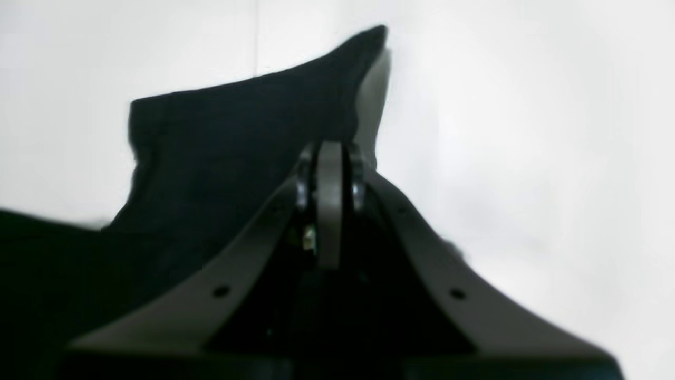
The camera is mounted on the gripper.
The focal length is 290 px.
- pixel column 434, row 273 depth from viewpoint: 2.5 in
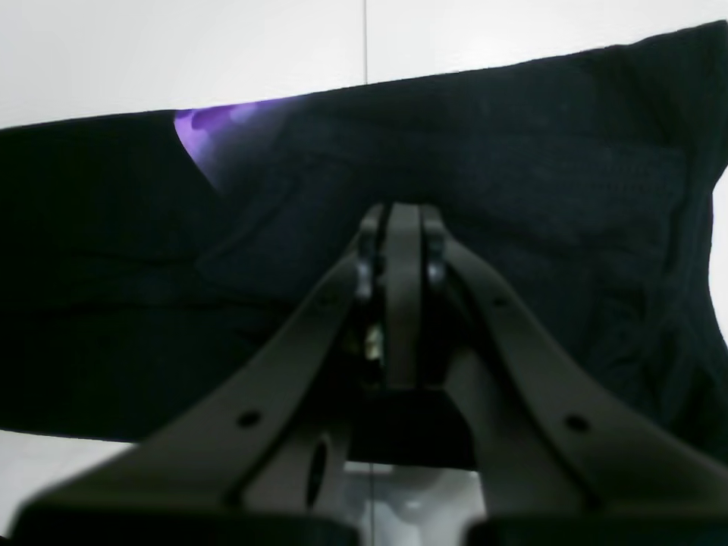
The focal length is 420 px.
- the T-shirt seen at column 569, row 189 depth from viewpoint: 6.4 in
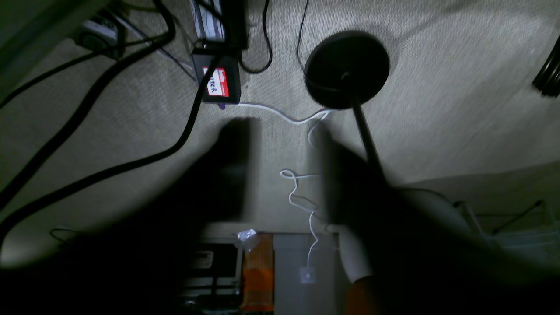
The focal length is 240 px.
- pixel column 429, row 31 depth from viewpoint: 22.2 in
